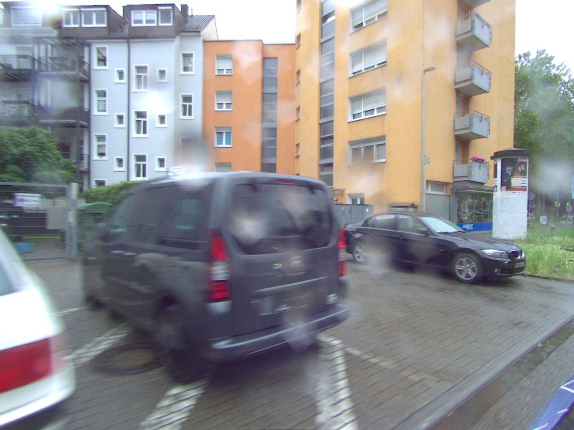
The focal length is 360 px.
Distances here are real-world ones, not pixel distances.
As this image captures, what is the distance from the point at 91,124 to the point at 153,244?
91.5 ft

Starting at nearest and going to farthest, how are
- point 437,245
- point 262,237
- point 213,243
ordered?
point 213,243 < point 262,237 < point 437,245

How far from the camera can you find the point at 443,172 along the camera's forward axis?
67.5ft

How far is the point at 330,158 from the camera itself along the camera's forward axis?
24.3m

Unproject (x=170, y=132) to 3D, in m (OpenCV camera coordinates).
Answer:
(-8.71, -5.94, 26.54)

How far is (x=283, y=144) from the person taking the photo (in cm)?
2842

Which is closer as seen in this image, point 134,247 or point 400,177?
point 134,247

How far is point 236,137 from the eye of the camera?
27.9 m

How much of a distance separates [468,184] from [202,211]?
21496 mm

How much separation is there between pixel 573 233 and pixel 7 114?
37.2 m

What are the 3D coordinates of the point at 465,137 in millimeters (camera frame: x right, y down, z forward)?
(11405, -4755, 22699)

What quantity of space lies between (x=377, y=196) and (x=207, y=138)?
47.0 ft

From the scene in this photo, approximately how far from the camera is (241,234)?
2845 millimetres

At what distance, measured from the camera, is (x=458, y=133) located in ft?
71.1

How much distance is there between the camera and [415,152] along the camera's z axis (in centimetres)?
1937

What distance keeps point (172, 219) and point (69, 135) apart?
30.5 meters

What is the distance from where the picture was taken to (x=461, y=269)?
7.55m

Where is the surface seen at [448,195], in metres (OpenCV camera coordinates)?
(9.54, -1.14, 21.09)

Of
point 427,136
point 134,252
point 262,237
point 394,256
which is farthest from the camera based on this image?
point 427,136

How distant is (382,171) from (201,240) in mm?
19437

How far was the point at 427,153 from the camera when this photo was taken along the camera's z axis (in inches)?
763

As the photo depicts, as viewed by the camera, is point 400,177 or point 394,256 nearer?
point 394,256

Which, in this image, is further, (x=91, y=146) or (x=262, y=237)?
(x=91, y=146)
